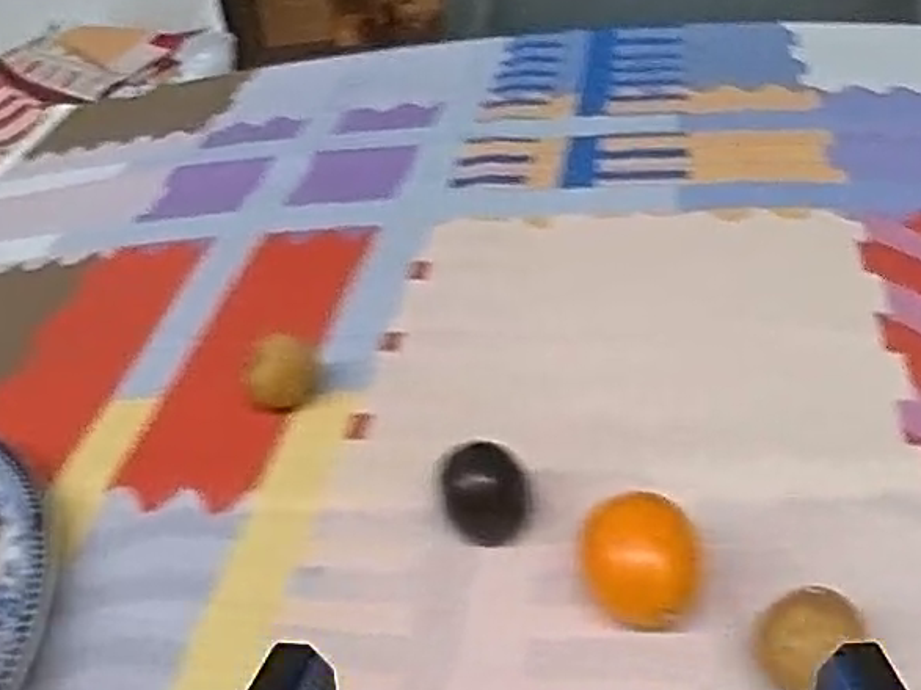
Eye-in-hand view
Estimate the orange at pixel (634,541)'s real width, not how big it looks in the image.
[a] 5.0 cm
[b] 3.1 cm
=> b
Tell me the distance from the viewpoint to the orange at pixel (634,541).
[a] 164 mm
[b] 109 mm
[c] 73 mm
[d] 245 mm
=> d
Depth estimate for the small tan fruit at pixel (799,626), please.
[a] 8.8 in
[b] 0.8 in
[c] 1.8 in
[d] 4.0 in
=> a
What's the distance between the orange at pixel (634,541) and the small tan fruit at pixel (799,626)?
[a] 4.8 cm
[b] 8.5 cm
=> a
